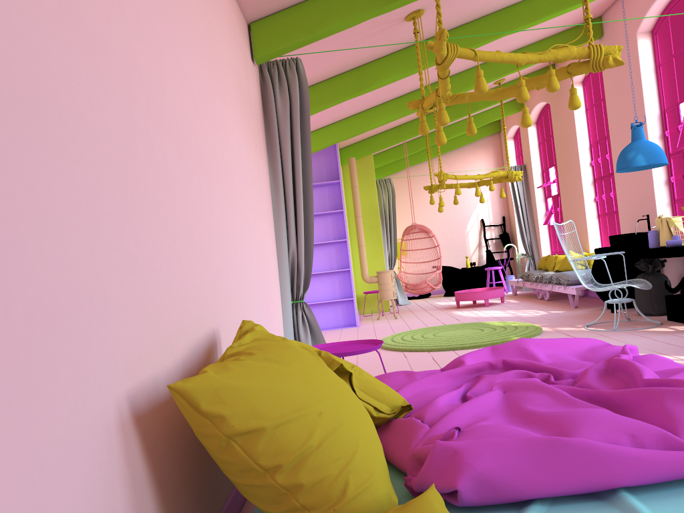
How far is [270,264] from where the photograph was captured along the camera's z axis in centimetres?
436

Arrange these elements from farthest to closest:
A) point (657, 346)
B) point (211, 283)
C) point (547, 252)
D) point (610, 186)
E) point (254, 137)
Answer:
point (547, 252)
point (610, 186)
point (657, 346)
point (254, 137)
point (211, 283)

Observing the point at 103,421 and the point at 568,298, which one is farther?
the point at 568,298

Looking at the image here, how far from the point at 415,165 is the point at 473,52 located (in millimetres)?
10508

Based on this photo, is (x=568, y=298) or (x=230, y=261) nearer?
(x=230, y=261)

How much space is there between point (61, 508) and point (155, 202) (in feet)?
3.43

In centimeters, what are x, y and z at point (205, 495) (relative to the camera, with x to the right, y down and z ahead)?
(-49, 84, 214)

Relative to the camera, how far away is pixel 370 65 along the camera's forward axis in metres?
6.54

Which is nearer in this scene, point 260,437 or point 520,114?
point 260,437

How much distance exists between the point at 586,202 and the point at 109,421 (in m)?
9.73

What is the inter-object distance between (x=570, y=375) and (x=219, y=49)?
8.27 ft

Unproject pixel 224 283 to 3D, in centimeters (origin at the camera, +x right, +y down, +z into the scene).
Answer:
(-56, 10, 280)

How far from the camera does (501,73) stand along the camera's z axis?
8.51 meters

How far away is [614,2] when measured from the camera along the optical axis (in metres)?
8.01

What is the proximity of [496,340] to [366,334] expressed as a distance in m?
2.52

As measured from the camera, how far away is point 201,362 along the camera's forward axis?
2.28 metres

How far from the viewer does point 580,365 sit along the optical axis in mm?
2802

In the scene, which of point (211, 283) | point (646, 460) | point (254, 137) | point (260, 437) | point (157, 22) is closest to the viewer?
point (260, 437)

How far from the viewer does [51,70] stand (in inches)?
53.0

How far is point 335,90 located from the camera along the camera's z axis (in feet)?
21.5

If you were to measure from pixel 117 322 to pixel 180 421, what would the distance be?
1.80ft

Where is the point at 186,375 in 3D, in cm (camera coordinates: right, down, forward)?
(-54, 39, 208)

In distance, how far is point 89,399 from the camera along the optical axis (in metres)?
1.35
